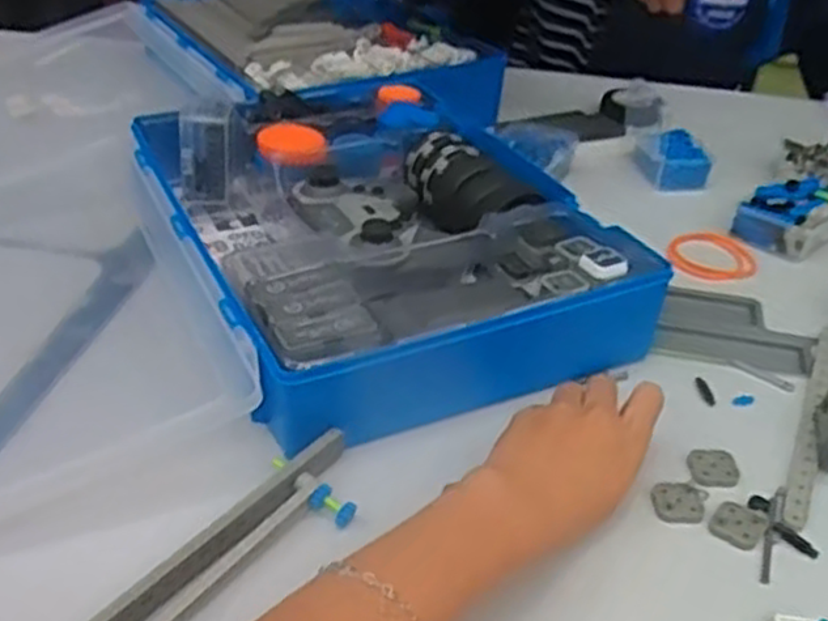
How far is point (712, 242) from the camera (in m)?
0.674
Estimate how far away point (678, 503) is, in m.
0.475
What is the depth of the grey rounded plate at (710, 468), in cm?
49.7
